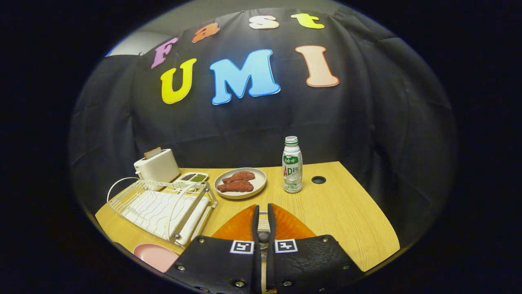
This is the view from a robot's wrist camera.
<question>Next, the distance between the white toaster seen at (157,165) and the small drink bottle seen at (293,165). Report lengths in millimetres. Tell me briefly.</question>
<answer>565 mm</answer>
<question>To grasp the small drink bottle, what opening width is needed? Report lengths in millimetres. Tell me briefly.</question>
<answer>59 mm or so.</answer>
